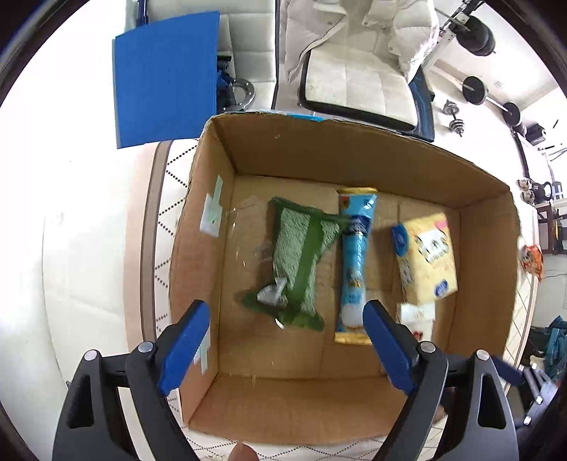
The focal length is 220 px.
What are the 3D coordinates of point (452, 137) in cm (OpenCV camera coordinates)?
(120.1, -75.0, 107.8)

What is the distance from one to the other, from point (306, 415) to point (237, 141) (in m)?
0.262

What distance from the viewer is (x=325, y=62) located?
0.601 m

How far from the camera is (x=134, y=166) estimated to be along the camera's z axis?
0.802 feet

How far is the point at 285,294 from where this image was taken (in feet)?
0.609

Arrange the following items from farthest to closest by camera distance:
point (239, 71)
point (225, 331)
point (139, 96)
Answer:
point (239, 71), point (139, 96), point (225, 331)

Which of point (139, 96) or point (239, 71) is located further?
point (239, 71)

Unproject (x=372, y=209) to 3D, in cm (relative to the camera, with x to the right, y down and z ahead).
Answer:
(9.5, -3.5, 22.3)

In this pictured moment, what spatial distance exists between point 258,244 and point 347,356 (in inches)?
6.92

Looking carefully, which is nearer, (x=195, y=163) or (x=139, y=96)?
(x=195, y=163)

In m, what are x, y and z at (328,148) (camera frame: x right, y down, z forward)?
(0.036, -0.080, 0.171)

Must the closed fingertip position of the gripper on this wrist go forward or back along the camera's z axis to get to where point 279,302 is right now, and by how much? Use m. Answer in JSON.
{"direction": "forward", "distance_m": 0.057}

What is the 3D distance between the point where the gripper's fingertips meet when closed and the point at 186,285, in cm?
7.6

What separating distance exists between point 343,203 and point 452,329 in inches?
10.10

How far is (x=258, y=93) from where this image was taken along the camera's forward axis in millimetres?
583

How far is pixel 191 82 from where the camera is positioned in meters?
0.414

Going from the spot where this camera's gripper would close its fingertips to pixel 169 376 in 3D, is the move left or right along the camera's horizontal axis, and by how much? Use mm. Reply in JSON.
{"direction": "left", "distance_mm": 43}

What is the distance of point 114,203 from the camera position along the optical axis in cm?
24.0

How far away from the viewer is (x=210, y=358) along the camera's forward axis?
0.635 ft

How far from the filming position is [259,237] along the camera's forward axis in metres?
0.237

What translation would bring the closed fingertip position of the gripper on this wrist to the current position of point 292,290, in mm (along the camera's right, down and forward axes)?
(6, 8, 54)

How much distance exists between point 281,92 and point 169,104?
0.643m

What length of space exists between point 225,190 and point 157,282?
0.486 feet

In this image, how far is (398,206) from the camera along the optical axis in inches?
9.71

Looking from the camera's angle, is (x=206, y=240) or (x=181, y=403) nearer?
(x=181, y=403)

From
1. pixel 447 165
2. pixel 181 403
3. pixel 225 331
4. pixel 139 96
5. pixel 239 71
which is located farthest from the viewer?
pixel 239 71

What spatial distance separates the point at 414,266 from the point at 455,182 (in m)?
0.108
